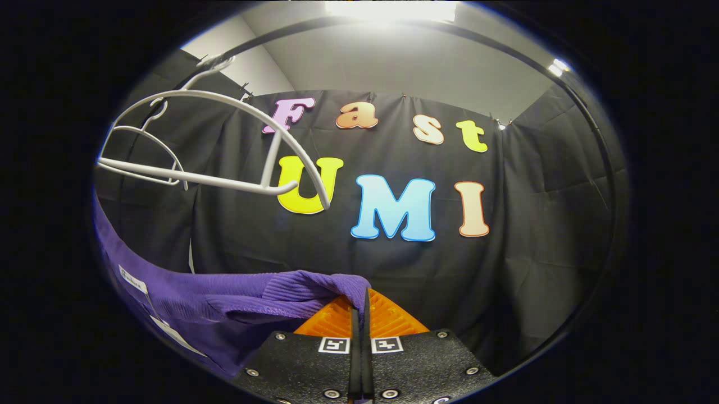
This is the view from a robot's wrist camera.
Question: Estimate the distance between the camera and the surface at <390, 164>. Tell me briefly.
Answer: It's about 80.3 centimeters away.

Question: Estimate the distance between the camera and the surface at <487, 202>. Tell me briefly.
Answer: It's about 72.3 centimeters away.

Question: Estimate the distance between the camera and the surface at <255, 205>. Tell me briefly.
Answer: It's about 74.6 centimeters away.

Question: Estimate the distance between the camera and the surface at <452, 274>. Tell me briefly.
Answer: It's about 68.1 centimeters away.

Question: Estimate the distance between the camera and the surface at <419, 204>. Tell me briefly.
Answer: It's about 75.0 centimeters away.

Question: Estimate the distance between the camera and the surface at <404, 174>. Tell me briefly.
Answer: It's about 78.8 centimeters away.

Question: Please compute the straight-line distance between the surface at <419, 204> and the surface at <404, 174>. Tell me briefly.
Answer: I get 17.1 centimeters.

